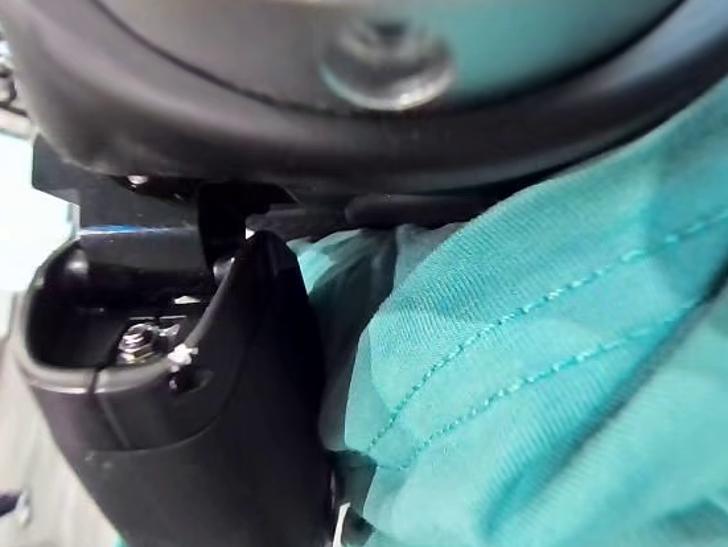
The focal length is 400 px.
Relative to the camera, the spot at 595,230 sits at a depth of 5.1 cm.
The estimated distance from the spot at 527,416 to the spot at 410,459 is 2.0 cm.
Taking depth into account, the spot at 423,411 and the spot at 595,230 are 3.3 cm apart.
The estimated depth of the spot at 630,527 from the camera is 5.2 cm.
